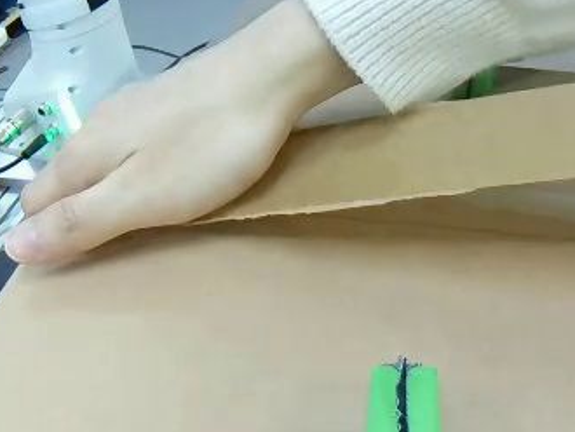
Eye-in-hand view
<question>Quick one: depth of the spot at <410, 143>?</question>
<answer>Depth: 210 millimeters.</answer>
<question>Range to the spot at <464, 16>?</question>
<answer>194 millimeters from the camera.</answer>
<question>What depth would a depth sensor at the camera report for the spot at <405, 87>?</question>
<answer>Depth: 210 millimeters.</answer>
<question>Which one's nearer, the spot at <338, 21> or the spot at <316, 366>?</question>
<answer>The spot at <316, 366>, I think.</answer>
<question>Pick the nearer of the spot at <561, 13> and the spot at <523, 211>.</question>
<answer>The spot at <561, 13> is nearer the lens.</answer>
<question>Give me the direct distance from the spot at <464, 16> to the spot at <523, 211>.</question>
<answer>The distance is about 78 millimeters.</answer>
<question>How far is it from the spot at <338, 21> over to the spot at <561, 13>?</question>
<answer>Estimated: 75 millimeters.</answer>
